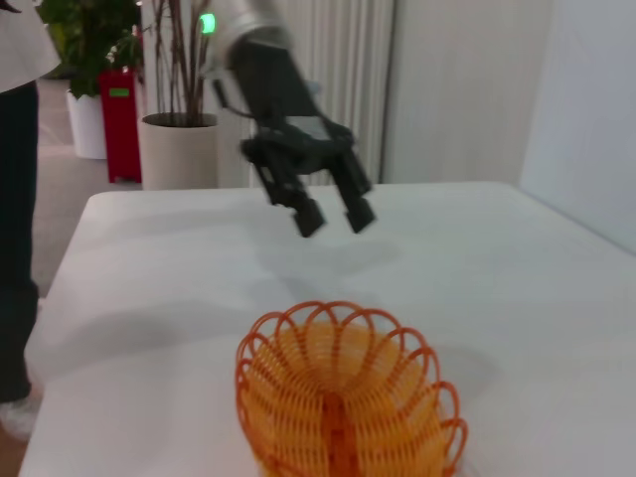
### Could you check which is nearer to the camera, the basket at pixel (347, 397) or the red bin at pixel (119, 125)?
the basket

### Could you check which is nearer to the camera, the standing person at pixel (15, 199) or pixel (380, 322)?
pixel (380, 322)

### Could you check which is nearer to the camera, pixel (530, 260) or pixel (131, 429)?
pixel (131, 429)

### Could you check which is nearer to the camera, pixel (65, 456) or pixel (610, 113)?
pixel (65, 456)

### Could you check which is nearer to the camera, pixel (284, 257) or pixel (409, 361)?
pixel (409, 361)

